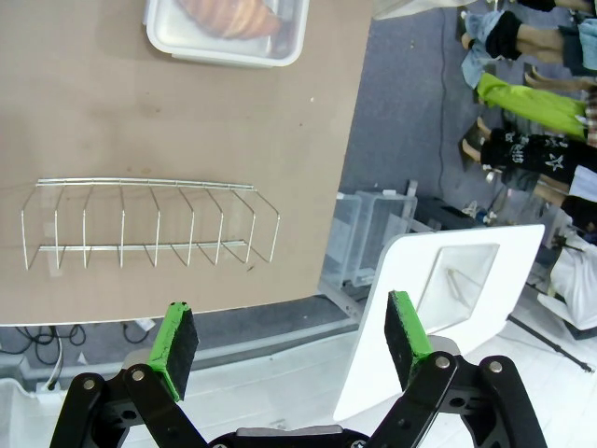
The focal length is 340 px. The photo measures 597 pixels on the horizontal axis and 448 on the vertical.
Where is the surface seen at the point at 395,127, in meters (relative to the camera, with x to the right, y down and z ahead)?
(0.527, -0.560, 1.751)

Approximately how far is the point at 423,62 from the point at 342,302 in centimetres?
147.4

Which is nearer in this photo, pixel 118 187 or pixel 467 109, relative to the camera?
pixel 118 187

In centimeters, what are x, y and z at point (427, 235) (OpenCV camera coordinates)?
(30.6, 1.3, 77.3)

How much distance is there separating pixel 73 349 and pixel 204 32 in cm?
150.7

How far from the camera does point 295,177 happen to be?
52.2cm

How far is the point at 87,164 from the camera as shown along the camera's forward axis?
35.6 cm

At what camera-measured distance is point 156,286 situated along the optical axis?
462 millimetres

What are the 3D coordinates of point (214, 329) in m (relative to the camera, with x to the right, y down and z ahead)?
(-0.436, 0.510, 1.662)

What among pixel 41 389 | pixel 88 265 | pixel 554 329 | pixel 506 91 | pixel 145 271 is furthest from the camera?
pixel 554 329

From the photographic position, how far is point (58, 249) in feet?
1.187

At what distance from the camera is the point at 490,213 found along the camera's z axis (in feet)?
8.298

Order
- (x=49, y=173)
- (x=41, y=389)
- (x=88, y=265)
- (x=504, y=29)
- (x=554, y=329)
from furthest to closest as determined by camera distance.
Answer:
(x=554, y=329)
(x=504, y=29)
(x=41, y=389)
(x=88, y=265)
(x=49, y=173)

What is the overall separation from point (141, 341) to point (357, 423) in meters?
1.111

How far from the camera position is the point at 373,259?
197.0 centimetres

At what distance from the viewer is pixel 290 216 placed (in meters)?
0.544

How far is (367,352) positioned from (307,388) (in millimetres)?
975

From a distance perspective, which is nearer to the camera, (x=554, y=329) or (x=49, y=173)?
(x=49, y=173)

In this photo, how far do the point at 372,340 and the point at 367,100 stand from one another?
3.964 ft

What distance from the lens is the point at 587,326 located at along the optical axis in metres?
1.873

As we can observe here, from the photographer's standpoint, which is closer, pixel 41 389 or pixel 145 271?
pixel 145 271

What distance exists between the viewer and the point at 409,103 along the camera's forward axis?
174.1 cm

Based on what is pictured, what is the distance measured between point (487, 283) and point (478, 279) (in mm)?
108
